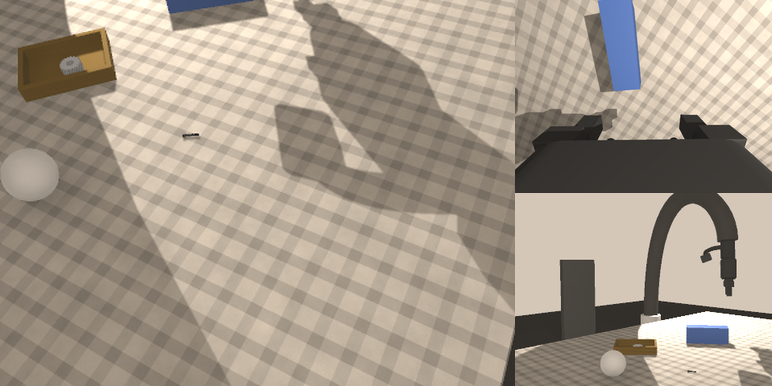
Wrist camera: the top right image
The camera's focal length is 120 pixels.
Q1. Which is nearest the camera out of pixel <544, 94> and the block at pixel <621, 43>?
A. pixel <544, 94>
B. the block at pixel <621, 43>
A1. B

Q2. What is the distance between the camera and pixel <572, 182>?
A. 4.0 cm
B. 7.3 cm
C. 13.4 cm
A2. A

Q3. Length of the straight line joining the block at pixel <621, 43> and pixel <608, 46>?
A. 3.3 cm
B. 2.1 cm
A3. B

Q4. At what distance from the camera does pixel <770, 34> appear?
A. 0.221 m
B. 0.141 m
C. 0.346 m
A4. A

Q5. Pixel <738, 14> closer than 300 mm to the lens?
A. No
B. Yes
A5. B

